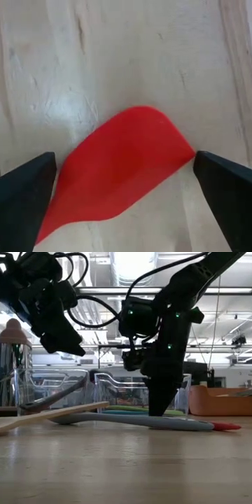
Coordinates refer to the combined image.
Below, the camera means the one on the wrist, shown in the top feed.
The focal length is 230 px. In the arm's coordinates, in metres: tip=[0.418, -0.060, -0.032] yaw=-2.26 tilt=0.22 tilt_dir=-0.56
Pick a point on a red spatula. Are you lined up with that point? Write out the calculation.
Red spatula: at (121, 164)
Where the gripper would land: (131, 162)
Offset right in the picture ≈ -0.005 m
Offset up in the picture ≈ 0.006 m
Picture right, in the arm's axes = (cos(yaw), sin(yaw)) = (cos(-2.26), sin(-2.26)) = (-0.636, -0.772)
Picture up, in the arm's axes = (-sin(yaw), cos(yaw)) = (0.772, -0.636)
Move = offset right · picture right + offset up · picture up = -0.005 · (-0.636, -0.772) + 0.006 · (0.772, -0.636) = (0.008, 0.000) m
Goal = tip + move = (0.418, -0.060) + (0.008, 0.000) = (0.426, -0.060) m
Length of the move = √(0.008² + 0.000²) = 0.008 m
Lined up (within 0.02 m)? 0.008 < 0.02, so yes
